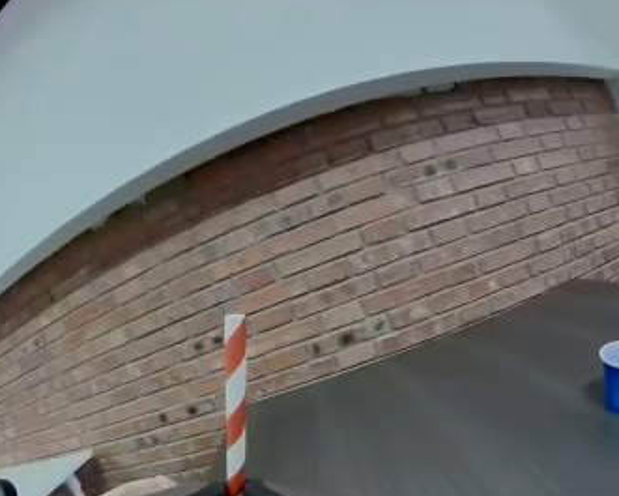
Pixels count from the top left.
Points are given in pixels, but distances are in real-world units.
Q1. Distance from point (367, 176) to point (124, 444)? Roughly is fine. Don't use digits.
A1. one hundred twenty centimetres

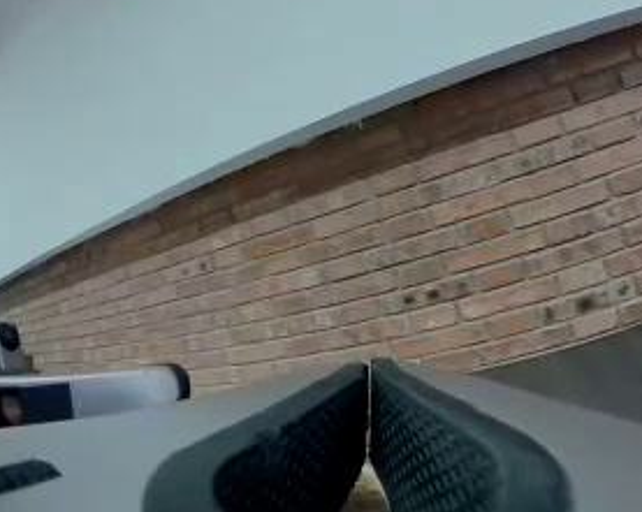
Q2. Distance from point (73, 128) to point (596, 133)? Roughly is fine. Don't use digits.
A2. one hundred seventy-six centimetres

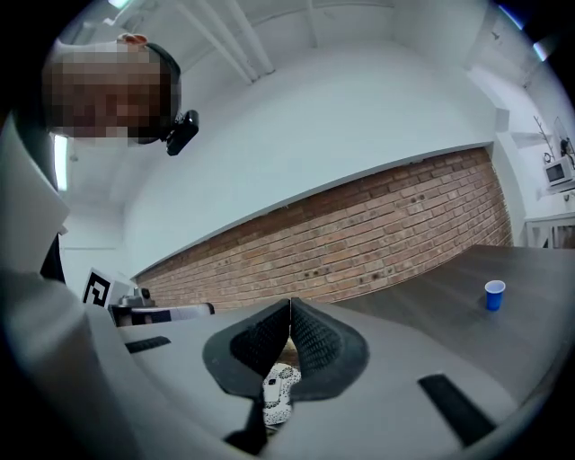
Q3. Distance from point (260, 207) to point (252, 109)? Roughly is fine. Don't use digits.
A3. ninety-one centimetres

